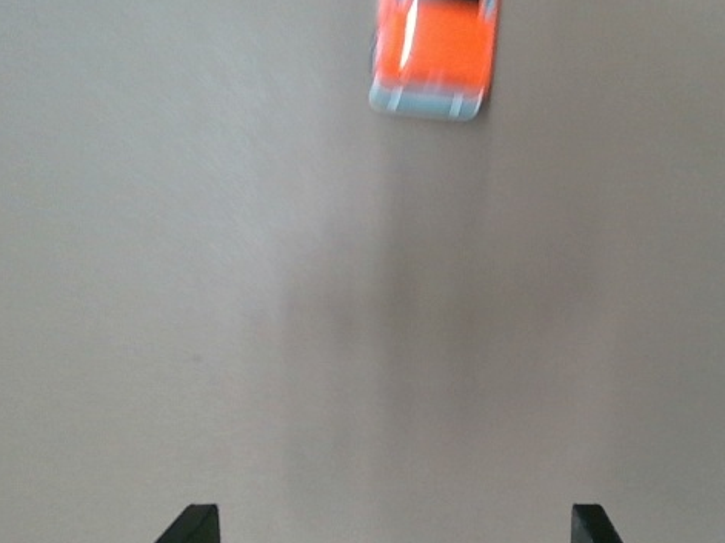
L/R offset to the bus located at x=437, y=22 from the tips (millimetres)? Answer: 12 millimetres to the right.
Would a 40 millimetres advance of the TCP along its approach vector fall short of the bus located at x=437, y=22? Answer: Yes.
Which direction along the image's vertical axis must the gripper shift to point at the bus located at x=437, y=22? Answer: Up.
